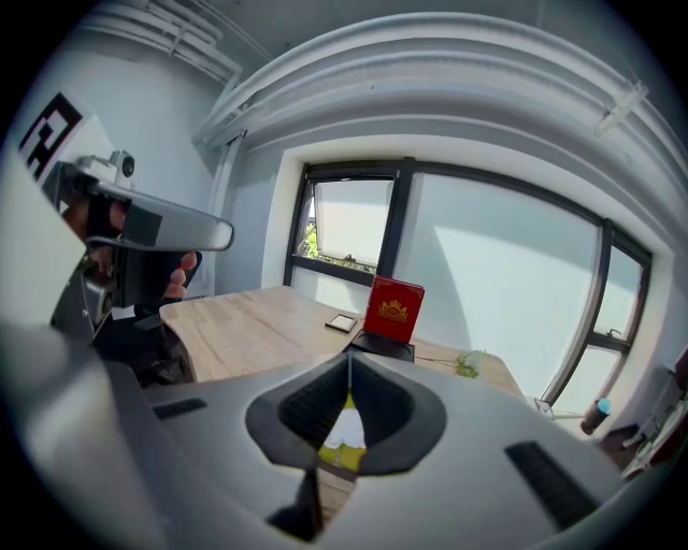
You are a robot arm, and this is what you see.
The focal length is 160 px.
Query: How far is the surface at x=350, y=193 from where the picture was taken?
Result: roughly 1350 mm
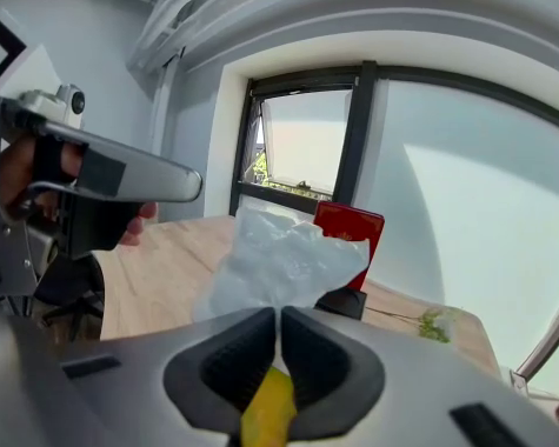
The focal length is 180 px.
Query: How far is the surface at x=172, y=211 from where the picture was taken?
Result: roughly 1661 mm
